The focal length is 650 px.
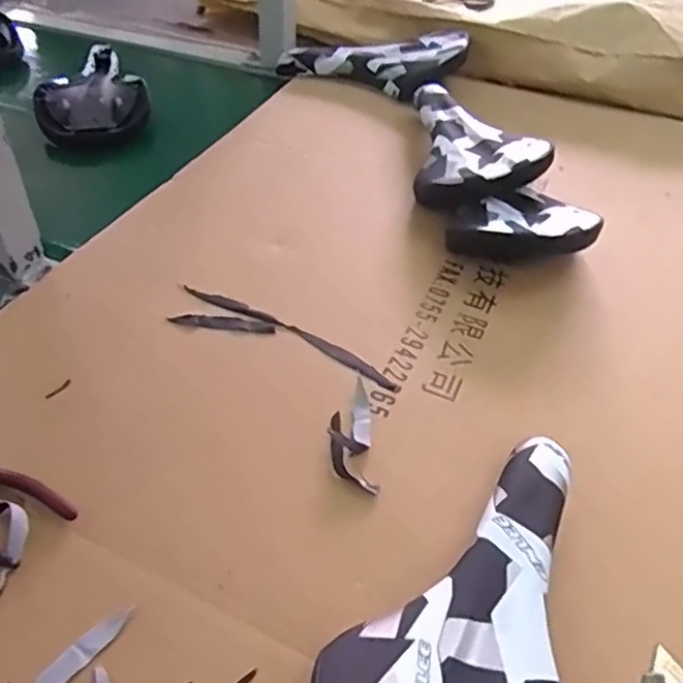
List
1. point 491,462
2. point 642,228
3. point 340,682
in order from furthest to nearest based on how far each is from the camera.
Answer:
point 642,228 > point 491,462 > point 340,682

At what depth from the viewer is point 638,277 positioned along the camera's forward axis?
60.8 cm

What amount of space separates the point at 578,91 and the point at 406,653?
2.548ft

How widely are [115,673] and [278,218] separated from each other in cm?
45.2

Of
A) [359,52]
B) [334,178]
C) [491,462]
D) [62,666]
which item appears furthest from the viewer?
[359,52]

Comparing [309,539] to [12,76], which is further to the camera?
[12,76]

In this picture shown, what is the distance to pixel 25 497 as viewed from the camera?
1.381 ft

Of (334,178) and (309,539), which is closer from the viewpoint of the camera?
(309,539)

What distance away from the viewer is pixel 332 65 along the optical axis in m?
0.893

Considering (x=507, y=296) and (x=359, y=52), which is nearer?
(x=507, y=296)

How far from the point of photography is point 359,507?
1.437 feet

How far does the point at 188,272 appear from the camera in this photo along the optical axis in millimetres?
587

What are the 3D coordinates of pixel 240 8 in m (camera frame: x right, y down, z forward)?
(-0.170, -0.557, 1.064)

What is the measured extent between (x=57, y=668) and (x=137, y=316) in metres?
0.281

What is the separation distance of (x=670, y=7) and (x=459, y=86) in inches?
12.36

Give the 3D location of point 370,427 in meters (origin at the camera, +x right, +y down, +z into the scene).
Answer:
(0.021, 0.063, 0.482)

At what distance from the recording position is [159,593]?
385 mm

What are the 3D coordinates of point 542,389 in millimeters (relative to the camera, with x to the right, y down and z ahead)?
(157, 37, 516)

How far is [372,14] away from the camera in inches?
38.34

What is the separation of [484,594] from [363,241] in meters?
0.431

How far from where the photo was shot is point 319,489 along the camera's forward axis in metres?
0.440

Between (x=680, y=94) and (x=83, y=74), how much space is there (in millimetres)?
787

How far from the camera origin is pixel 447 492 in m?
0.452
